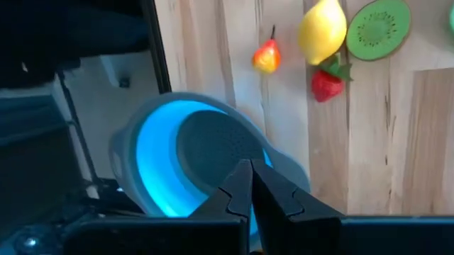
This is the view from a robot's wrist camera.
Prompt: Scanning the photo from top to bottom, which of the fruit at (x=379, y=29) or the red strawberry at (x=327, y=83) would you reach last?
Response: The red strawberry

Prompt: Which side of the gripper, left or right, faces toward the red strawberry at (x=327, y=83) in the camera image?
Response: Right

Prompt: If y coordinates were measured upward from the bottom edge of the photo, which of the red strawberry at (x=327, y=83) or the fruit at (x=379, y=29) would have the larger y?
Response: The fruit

